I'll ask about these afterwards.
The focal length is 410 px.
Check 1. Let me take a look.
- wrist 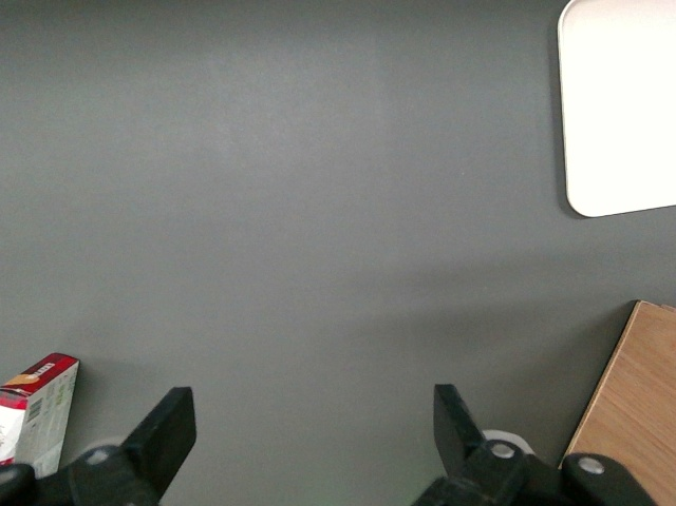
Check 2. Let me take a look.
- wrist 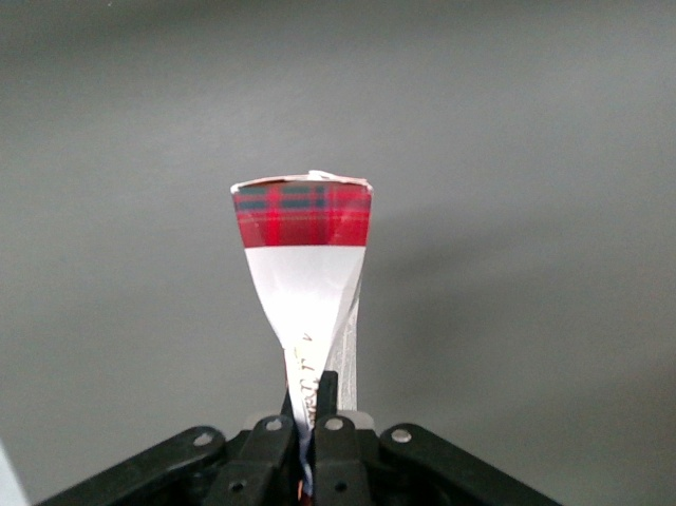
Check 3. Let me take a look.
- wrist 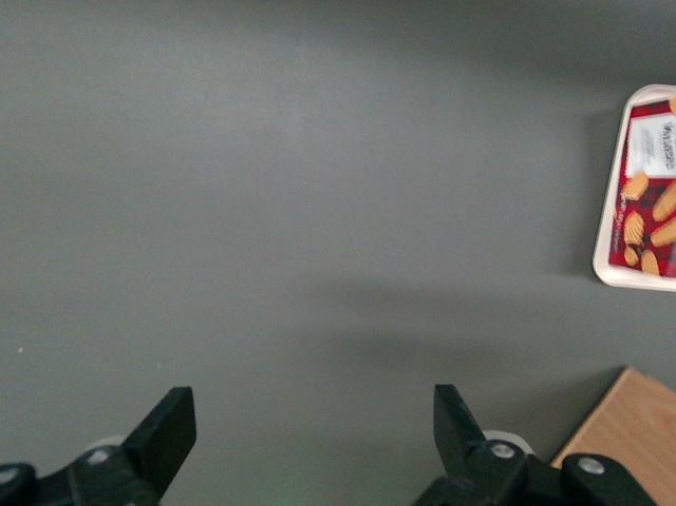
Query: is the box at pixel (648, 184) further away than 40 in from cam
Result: No
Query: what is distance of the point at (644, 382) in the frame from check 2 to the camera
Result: Maybe 21.3 in.
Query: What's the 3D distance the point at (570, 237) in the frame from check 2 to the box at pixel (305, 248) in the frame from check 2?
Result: I get 18.5 in.
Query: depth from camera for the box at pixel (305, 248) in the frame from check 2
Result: Depth: 5.5 in.
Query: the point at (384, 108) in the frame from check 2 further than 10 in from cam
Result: Yes
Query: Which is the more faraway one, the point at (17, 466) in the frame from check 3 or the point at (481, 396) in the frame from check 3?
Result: It would be the point at (481, 396) in the frame from check 3.
